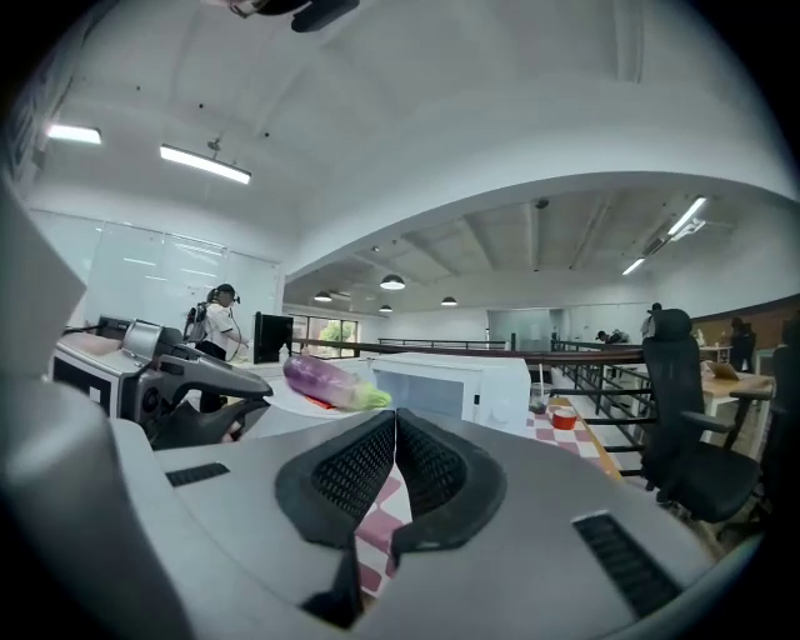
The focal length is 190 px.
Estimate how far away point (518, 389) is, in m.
0.32
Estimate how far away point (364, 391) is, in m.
0.21
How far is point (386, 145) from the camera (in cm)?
207.7
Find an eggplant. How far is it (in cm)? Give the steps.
Position in the image: (318, 379)
Opposite edges: (329, 403), (342, 370)
Size in pixels = √((342 − 329)² + (403 − 370)²) = 35 px
Actual size ≈ 4.2 cm
Depth = focal length × actual size / size in pixels = 190 × 4.2 / 35 = 22.8 cm
